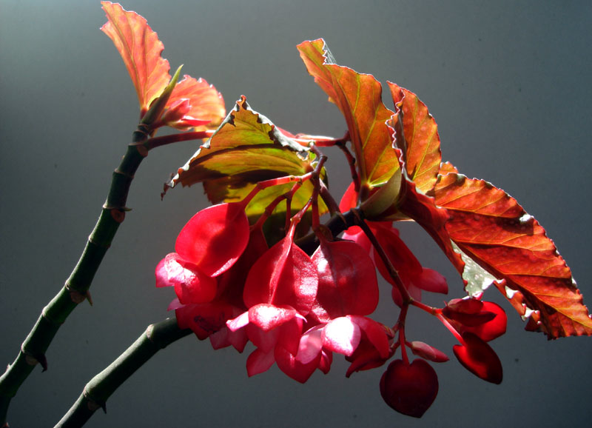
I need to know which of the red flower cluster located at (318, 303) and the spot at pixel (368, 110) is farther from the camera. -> the spot at pixel (368, 110)
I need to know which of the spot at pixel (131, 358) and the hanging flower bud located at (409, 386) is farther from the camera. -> the spot at pixel (131, 358)
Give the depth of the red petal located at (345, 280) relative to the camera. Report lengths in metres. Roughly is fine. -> 0.16 m
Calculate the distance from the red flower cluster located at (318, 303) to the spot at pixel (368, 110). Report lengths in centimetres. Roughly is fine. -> 8 cm
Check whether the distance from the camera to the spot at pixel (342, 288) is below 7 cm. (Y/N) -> N
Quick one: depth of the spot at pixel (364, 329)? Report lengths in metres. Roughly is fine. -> 0.15 m
